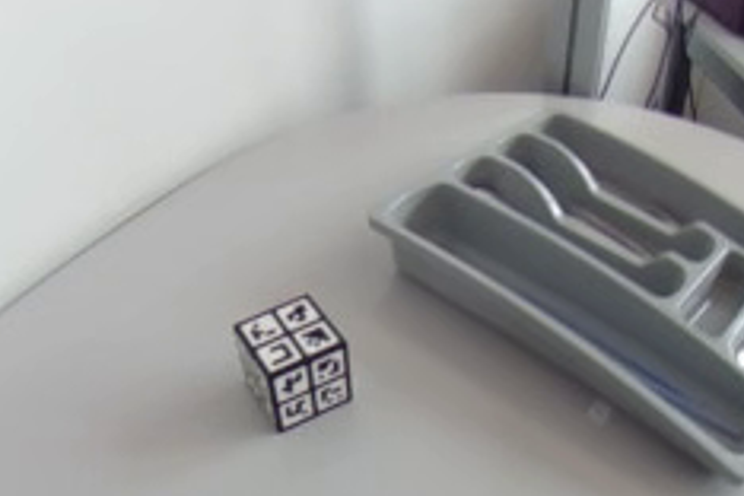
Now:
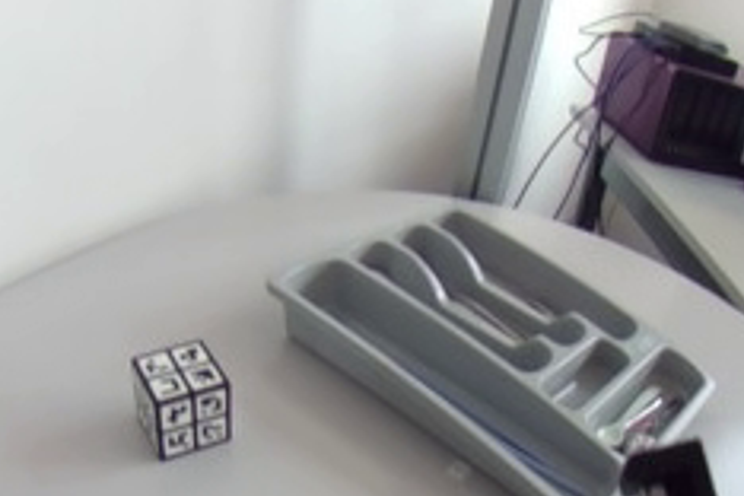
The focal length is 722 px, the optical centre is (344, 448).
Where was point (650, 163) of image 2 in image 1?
[738, 39]
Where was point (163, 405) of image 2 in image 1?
[276, 375]
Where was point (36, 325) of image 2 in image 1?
[121, 291]
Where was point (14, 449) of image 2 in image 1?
[118, 437]
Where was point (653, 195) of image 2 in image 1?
out of view
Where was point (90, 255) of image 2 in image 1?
[167, 204]
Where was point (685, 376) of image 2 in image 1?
out of view
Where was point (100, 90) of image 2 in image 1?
[150, 29]
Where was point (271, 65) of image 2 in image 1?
out of view
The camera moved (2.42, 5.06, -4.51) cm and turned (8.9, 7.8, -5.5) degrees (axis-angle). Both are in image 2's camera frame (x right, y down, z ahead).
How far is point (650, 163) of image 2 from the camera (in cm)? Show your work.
In image 1: (738, 39)
Lens distortion: too large to triangulate
Depth by eye ~ 118.2 cm
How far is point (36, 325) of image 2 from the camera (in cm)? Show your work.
In image 1: (121, 291)
Lens distortion: too large to triangulate
Depth by eye ~ 65.8 cm
